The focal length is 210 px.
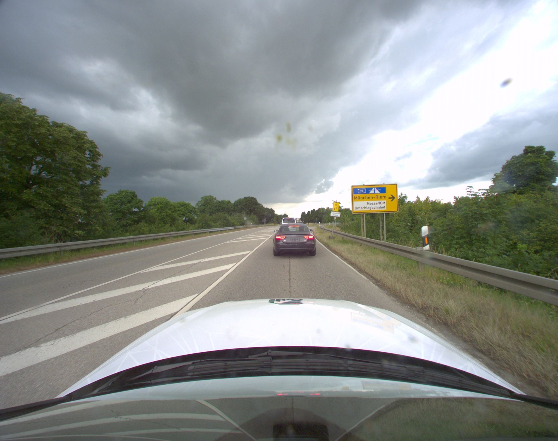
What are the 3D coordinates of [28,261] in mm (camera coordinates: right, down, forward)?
(-9478, 1553, 7768)

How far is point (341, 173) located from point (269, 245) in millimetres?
6030

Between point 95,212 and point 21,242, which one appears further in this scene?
point 95,212

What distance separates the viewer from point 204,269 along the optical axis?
6674mm

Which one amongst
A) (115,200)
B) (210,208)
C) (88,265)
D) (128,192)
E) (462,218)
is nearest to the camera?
(462,218)

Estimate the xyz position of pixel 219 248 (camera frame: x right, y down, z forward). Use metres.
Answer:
(-3.58, 1.63, 11.67)

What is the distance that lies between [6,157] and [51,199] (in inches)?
98.8

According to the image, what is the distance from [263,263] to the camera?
7.64 m

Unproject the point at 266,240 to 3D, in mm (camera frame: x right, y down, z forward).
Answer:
(-1320, 1653, 16431)

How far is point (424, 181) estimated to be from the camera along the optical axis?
10193 mm

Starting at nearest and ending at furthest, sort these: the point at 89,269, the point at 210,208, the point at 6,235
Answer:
the point at 89,269 → the point at 6,235 → the point at 210,208

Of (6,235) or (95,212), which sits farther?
(95,212)

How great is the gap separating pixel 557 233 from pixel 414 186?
7417 mm

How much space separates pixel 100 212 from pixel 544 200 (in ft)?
93.6

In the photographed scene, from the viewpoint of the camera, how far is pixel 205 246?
43.2 feet

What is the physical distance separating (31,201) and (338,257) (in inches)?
612

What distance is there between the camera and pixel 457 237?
665 cm

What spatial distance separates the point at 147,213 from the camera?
46.3m

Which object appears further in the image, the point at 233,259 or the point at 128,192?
the point at 128,192

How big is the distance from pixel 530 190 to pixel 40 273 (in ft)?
82.1

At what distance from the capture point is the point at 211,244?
14.4 meters

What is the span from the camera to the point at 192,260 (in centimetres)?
814

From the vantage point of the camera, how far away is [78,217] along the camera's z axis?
1229 cm
